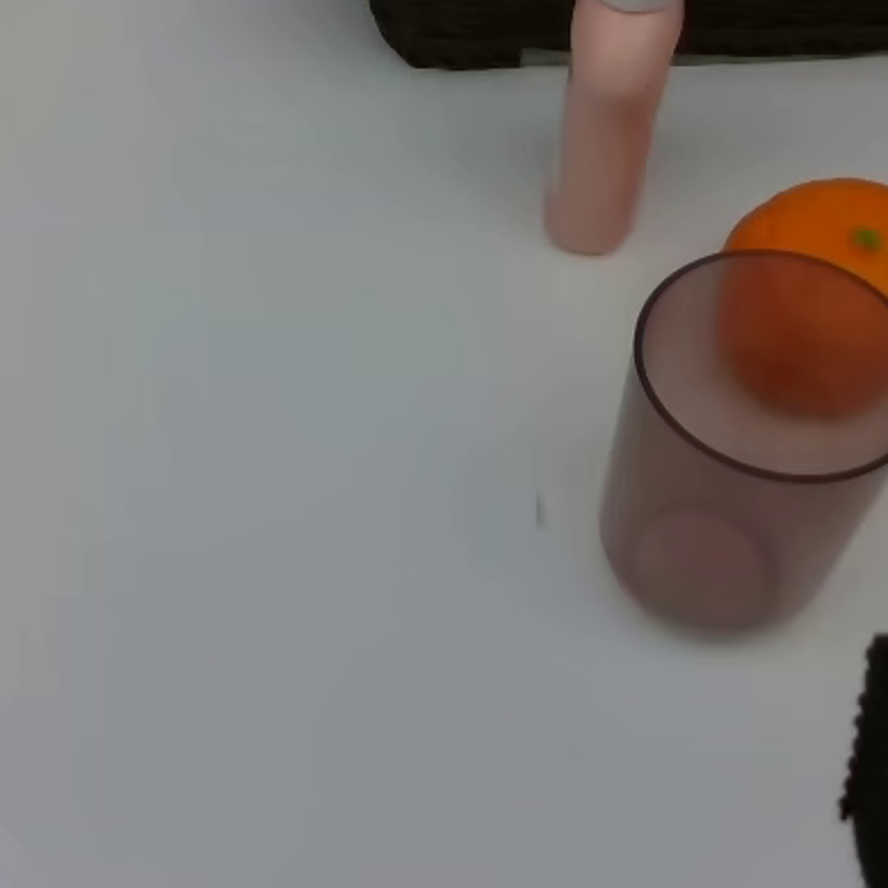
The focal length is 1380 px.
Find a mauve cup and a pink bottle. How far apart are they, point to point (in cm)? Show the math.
Mauve cup: pixel (777, 396), depth ≈ 37.1 cm
Pink bottle: pixel (631, 3), depth ≈ 39.9 cm
Offset in the image plane ≈ 11.6 cm
Depth offset = 39.9 - 37.1 = 2.8 cm
Total distance = sqrt(offset in the image plane^2 + depth offset^2) = sqrt(11.6^2 + 2.8^2) = 11.9 cm
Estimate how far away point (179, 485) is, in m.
0.434
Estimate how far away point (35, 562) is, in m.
0.419
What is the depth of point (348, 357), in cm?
46.1
